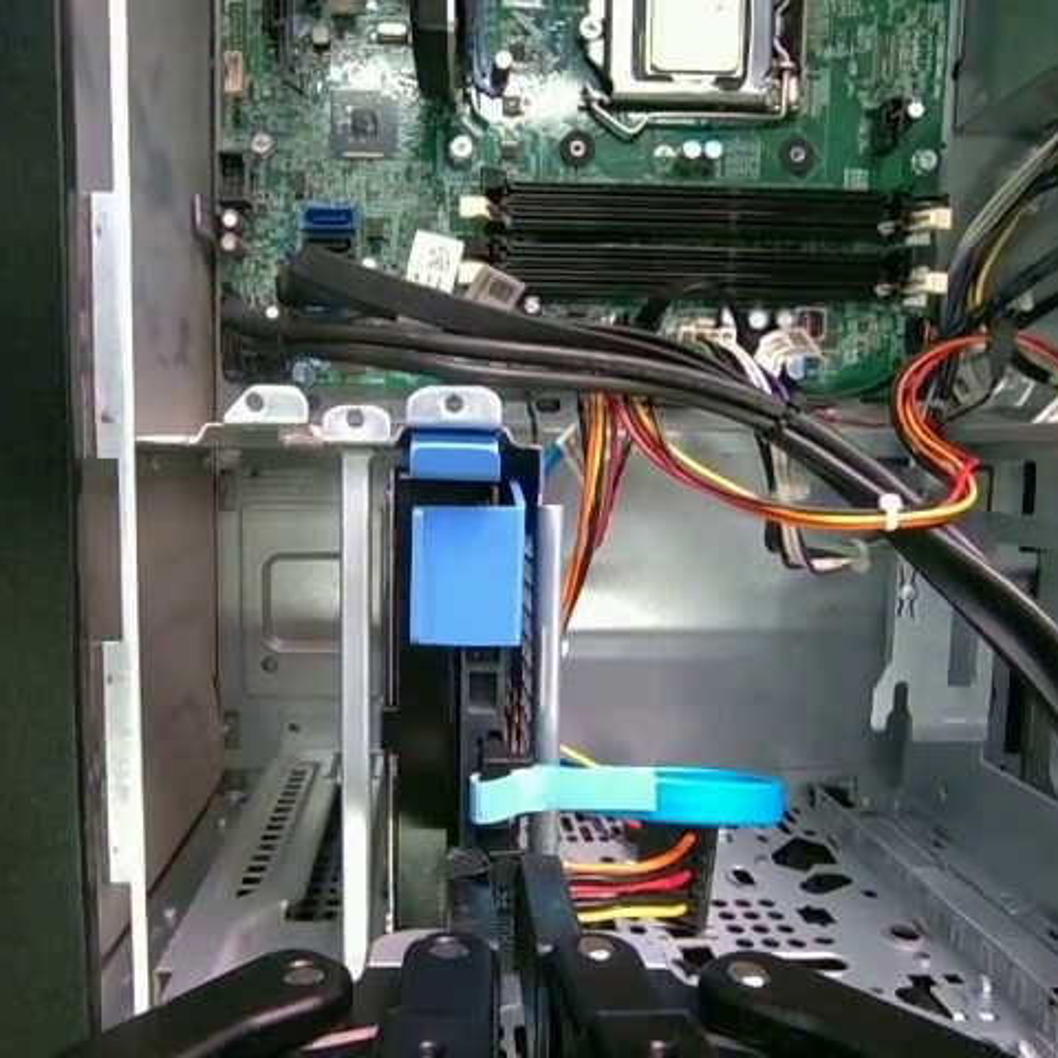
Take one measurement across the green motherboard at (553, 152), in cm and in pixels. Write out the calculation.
Actual size ≈ 24.3 cm
Opposite edges: (221, 152), (942, 152)
Size in the image = 942 − 221 = 721 px
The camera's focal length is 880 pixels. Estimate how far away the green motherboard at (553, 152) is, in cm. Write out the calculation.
Depth = focal length × actual size / size in the image = 880 × 24.3 / 721 = 29.7 cm
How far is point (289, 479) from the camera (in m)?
0.31
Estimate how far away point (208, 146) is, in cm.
28.2
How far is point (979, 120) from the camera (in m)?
0.29
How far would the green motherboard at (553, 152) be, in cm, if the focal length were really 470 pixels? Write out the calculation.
Depth = focal length × actual size / size in the image = 470 × 24.3 / 721 = 15.8 cm
